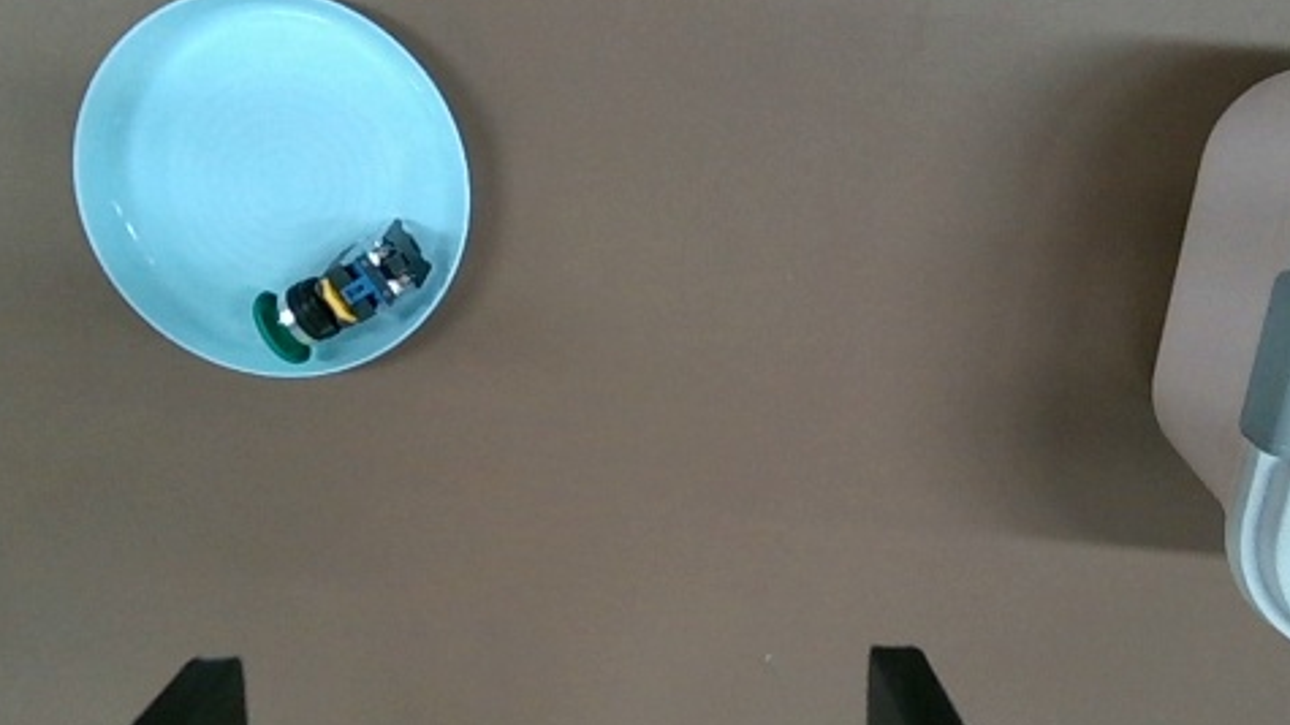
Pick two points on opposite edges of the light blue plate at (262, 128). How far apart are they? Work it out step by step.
Real size ~ 18.6 cm
Edge pixels: (77, 181), (468, 181)
Size in pixels = 468 - 77 = 391 px
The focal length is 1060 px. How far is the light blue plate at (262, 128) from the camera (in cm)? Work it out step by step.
Distance = focal length * real size / size in pixels = 1060 * 18.6 / 391 = 50.4 cm
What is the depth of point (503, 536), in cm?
55.4
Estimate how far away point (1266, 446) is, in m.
0.363
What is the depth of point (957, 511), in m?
0.543
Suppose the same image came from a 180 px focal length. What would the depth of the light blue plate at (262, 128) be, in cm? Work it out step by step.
Distance = focal length * real size / size in pixels = 180 * 18.6 / 391 = 8.6 cm
